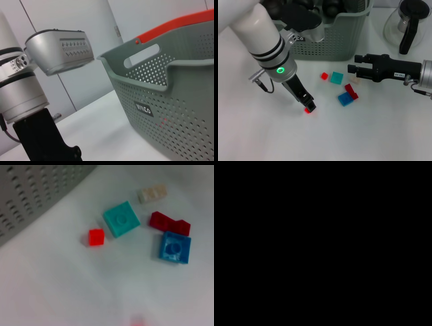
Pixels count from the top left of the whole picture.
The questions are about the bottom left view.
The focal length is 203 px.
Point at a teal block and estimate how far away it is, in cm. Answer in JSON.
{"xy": [120, 218], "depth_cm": 23.0}
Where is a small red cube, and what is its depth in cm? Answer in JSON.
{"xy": [96, 236], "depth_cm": 21.7}
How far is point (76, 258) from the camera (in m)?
0.222
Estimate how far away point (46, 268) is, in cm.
21.4
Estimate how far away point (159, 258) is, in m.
0.242
